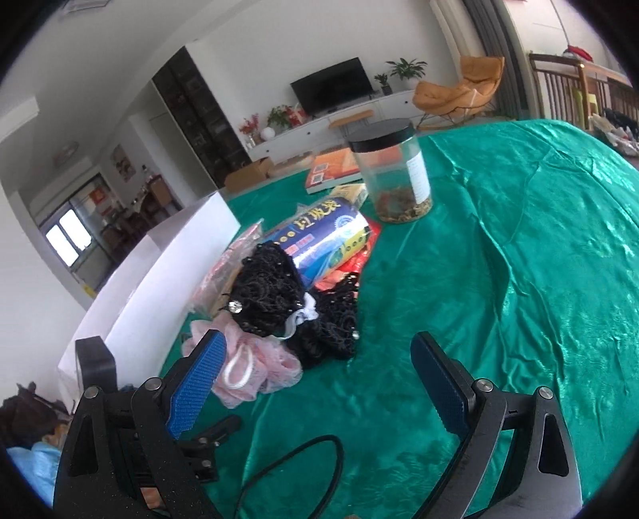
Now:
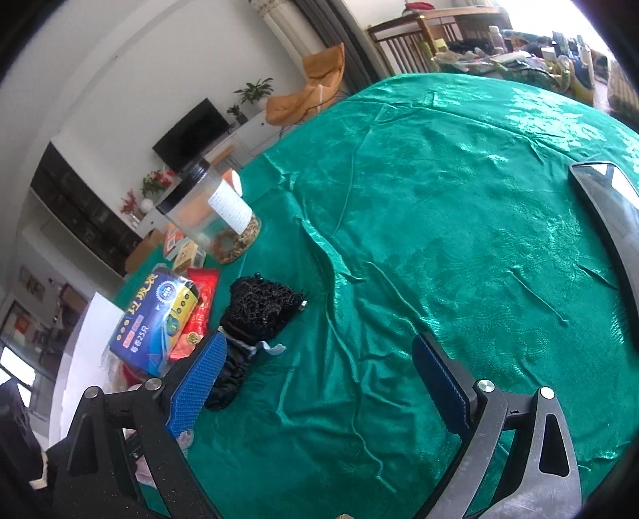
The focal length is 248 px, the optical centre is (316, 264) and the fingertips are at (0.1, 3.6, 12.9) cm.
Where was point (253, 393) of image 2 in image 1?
[402, 351]
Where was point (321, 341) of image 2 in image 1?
[483, 329]
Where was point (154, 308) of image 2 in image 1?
[328, 234]
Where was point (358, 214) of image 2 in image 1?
[527, 239]
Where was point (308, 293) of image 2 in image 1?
[478, 285]
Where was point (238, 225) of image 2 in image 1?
[420, 195]
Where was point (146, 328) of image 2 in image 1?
[313, 250]
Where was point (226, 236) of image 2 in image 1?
[396, 198]
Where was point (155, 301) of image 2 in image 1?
[332, 229]
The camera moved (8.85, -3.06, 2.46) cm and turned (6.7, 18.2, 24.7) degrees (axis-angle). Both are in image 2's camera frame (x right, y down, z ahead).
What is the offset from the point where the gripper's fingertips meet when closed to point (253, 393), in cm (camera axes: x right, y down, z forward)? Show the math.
Same point in image 1: (402, 351)
Lens distortion: too large to triangulate
Estimated depth ≈ 16.6 cm
Right of the camera ≈ -4.8 cm
Down from the camera ≈ 9.9 cm
From the fingertips = (right, down, depth) − fingertips = (-4.8, 9.9, 16.6) − (0.1, 3.6, 12.9) = (-4.9, 6.3, 3.7) cm
Between the fingers? no
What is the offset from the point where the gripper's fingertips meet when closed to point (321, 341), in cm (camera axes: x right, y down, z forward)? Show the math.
Same point in image 1: (483, 329)
Lens distortion: too large to triangulate
Estimated depth ≈ 16.5 cm
Right of the camera ≈ 0.4 cm
Down from the camera ≈ 5.3 cm
From the fingertips = (right, down, depth) − fingertips = (0.4, 5.3, 16.5) − (0.1, 3.6, 12.9) = (0.3, 1.7, 3.6) cm
Between the fingers? no
